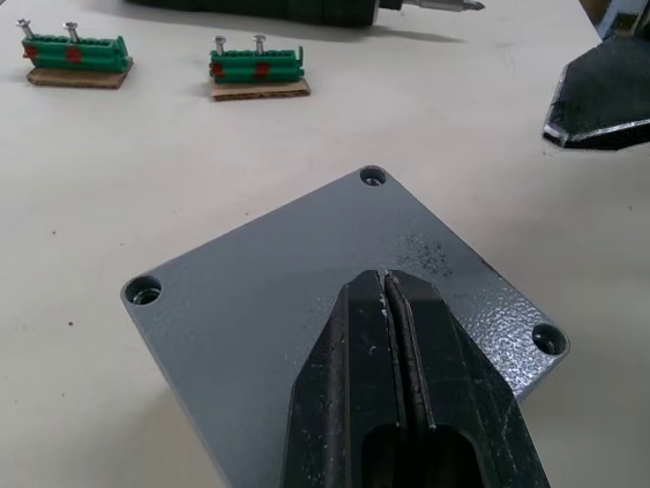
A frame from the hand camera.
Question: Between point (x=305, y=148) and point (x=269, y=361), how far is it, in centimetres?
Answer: 14 cm

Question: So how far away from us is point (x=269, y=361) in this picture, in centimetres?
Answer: 10 cm

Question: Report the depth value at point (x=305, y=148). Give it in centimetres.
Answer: 22 cm

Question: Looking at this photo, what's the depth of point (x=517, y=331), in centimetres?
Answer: 11 cm

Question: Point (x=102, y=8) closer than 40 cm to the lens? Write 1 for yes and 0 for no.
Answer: 1

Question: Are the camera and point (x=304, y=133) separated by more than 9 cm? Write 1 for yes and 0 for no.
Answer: 1

